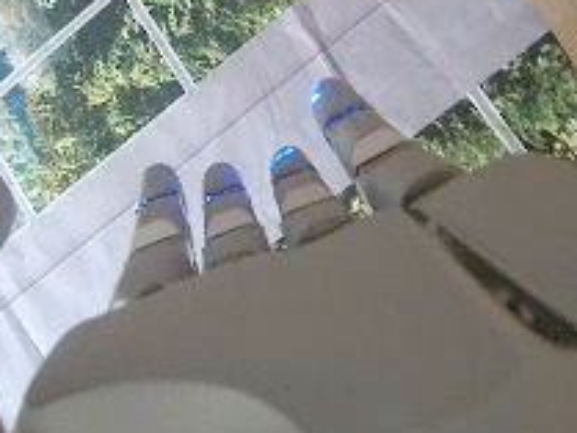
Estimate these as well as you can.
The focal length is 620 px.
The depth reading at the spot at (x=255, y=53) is 0.546 m.
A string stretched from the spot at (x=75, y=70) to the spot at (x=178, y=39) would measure 0.104 m.
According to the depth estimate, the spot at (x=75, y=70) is 0.558 m from the camera.
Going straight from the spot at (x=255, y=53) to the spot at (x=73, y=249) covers 0.243 m.
